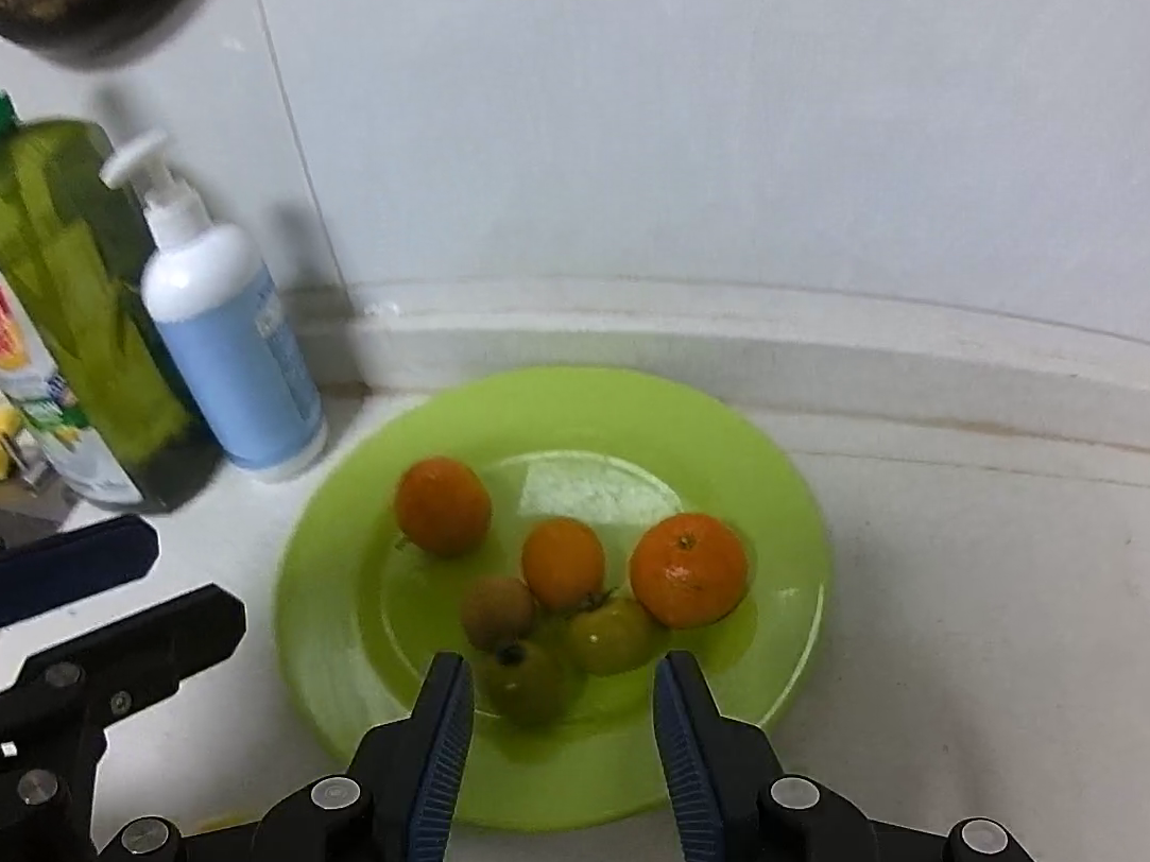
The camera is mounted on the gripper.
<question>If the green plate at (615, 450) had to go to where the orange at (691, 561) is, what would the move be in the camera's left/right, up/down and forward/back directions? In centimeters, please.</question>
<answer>right 2.0 cm, then down 4.3 cm, then back 8.1 cm</answer>
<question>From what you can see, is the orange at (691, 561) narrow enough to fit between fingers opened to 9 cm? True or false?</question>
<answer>true</answer>
